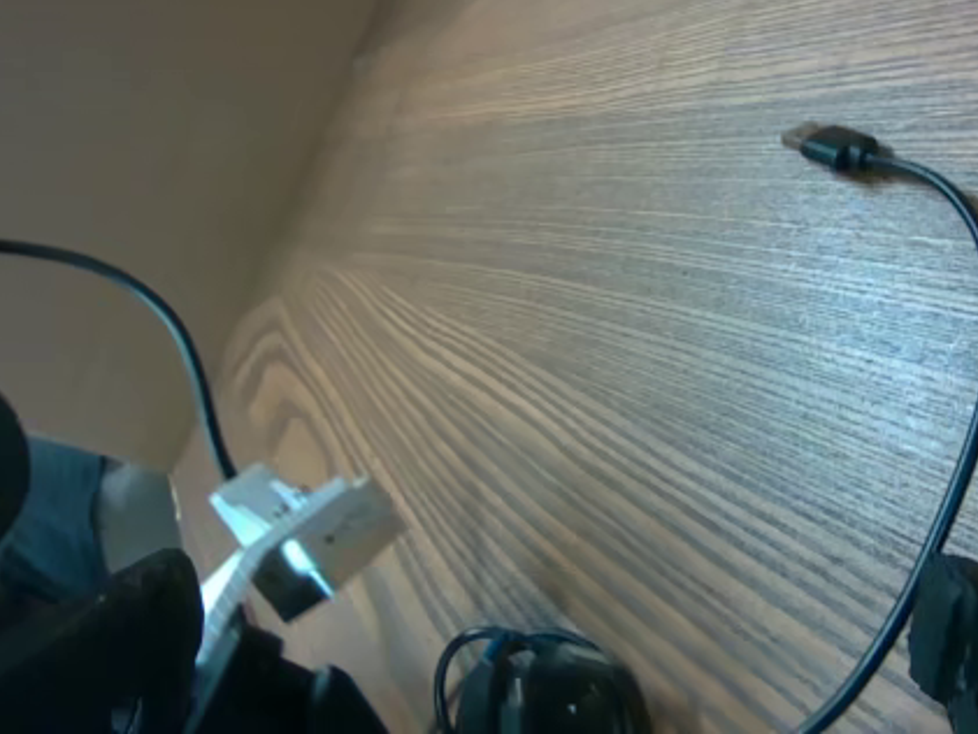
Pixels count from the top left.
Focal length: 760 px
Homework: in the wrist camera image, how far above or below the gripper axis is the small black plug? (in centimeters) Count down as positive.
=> -2.2
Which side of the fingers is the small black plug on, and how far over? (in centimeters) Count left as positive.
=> -8.1
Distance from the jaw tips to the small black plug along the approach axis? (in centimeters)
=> 15.4
